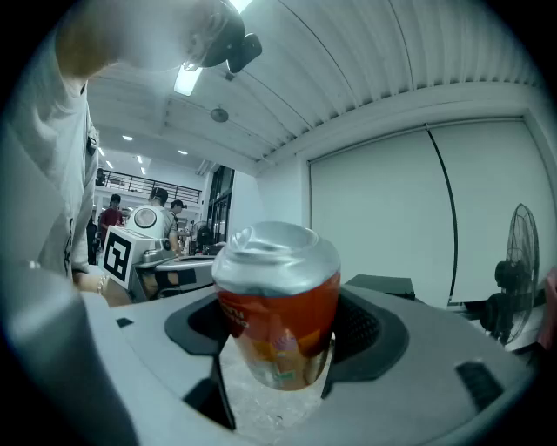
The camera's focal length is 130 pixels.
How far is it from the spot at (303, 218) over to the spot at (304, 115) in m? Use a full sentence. The spot at (303, 218) and the spot at (304, 115) are 1.41 m apart.
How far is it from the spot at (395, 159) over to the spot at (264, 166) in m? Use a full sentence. The spot at (395, 159) and the spot at (264, 166) are 2.12 m apart.
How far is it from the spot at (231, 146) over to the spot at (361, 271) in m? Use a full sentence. The spot at (231, 146) and the spot at (361, 271) are 2.74 m apart.
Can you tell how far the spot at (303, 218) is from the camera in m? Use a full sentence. As far as I can tell, the spot at (303, 218) is 1.82 m from the camera.
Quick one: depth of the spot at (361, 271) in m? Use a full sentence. In camera coordinates, the spot at (361, 271) has a depth of 1.35 m.
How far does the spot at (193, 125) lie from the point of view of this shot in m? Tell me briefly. The spot at (193, 125) sits 1.52 m from the camera.
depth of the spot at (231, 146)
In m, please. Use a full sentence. The image puts the spot at (231, 146) at a depth of 2.09 m.
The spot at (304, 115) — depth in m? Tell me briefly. The spot at (304, 115) sits 1.45 m from the camera.
